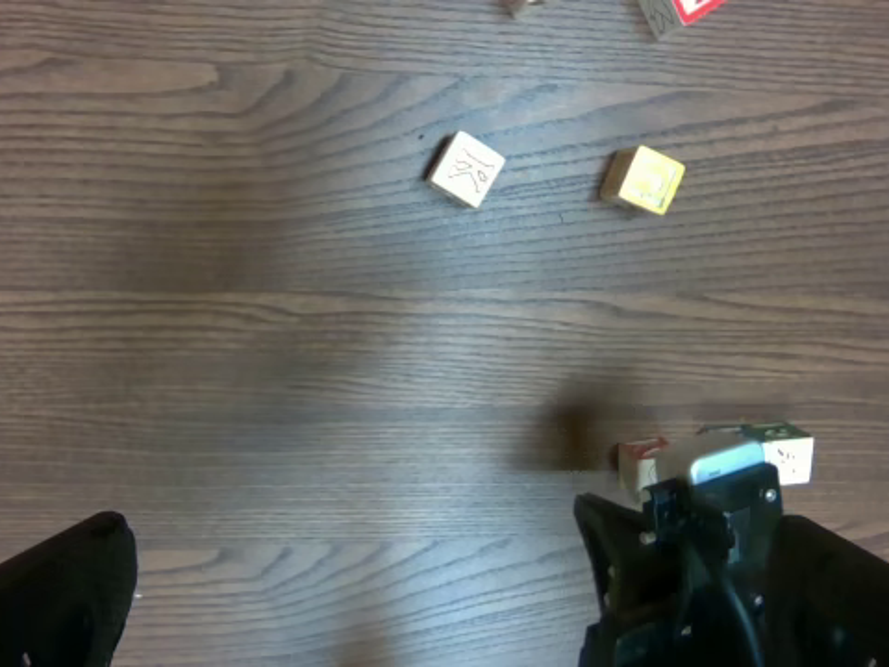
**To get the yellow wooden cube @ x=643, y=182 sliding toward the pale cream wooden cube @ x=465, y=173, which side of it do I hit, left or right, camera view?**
right

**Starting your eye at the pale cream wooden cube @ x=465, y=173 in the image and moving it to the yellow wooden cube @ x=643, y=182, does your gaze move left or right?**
right

